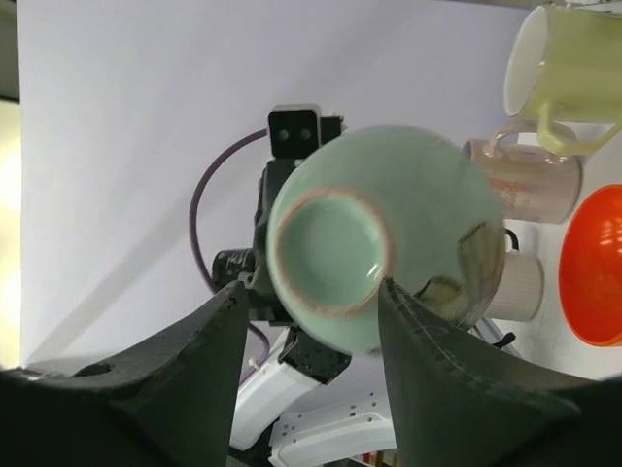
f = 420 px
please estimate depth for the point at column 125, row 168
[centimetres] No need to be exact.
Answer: 81 cm
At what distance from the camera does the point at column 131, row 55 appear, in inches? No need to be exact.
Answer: 30 in
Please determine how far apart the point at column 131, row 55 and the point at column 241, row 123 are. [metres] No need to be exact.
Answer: 0.24 m
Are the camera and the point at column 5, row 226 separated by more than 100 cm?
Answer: yes
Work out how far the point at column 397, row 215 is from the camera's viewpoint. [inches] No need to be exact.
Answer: 6 in
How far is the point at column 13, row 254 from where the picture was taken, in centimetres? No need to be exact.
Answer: 208 cm
